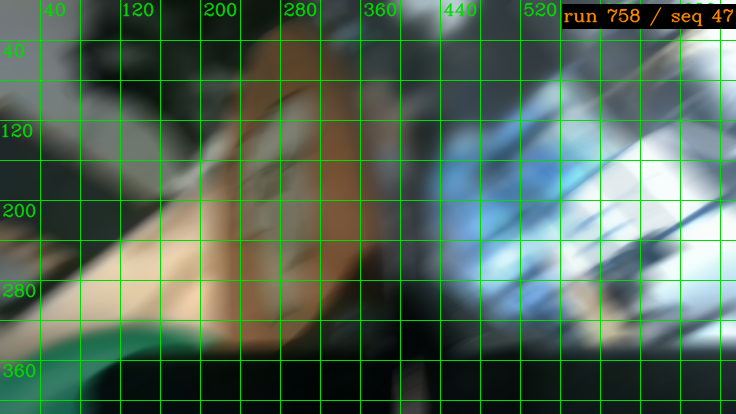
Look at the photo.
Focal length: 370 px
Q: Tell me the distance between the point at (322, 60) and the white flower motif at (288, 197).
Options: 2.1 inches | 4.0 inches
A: 2.1 inches
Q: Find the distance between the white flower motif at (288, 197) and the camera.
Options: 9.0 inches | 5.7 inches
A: 5.7 inches
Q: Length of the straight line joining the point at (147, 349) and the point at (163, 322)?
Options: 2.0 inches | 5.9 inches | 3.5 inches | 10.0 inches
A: 2.0 inches
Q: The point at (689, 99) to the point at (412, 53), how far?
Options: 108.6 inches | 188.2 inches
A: 188.2 inches
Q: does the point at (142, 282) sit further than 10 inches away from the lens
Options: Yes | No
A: Yes
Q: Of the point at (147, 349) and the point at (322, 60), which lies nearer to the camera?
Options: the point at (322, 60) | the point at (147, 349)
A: the point at (322, 60)
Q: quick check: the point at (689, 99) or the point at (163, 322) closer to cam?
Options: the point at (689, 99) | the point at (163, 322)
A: the point at (163, 322)
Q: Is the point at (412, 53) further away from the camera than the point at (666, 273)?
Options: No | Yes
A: No
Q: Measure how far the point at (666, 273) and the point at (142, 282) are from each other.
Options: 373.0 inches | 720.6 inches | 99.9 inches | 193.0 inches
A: 193.0 inches
